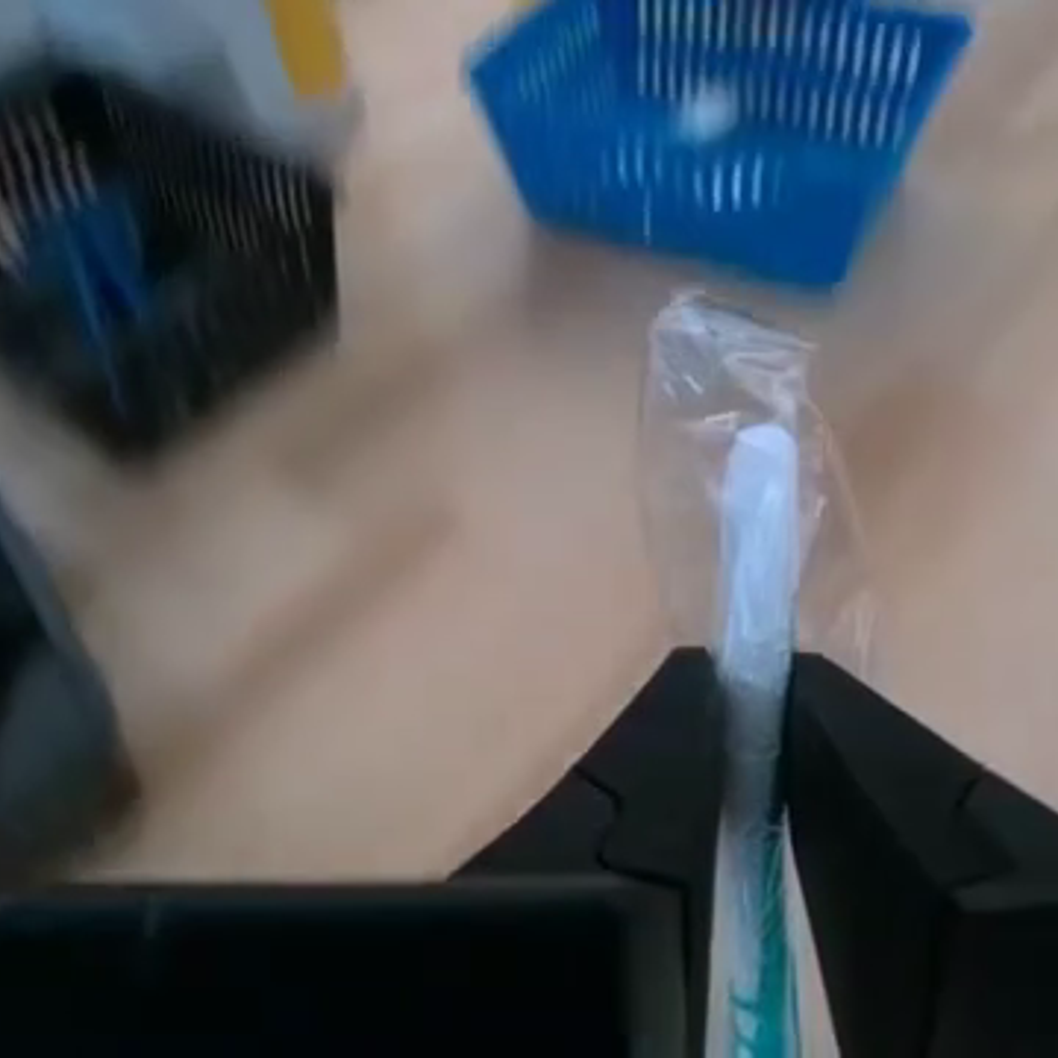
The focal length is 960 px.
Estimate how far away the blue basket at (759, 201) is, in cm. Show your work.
Real size ~ 14.9 cm
Edge pixels: (474, 90), (910, 154)
Size in pixels = sqrt((910 - 474)**2 + (154 - 90)**2) = 441 px
Distance = focal length * real size / size in pixels = 960 * 14.9 / 441 = 32.4 cm
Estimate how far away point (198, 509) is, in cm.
28.1
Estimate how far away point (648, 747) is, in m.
0.080
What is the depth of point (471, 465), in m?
0.290
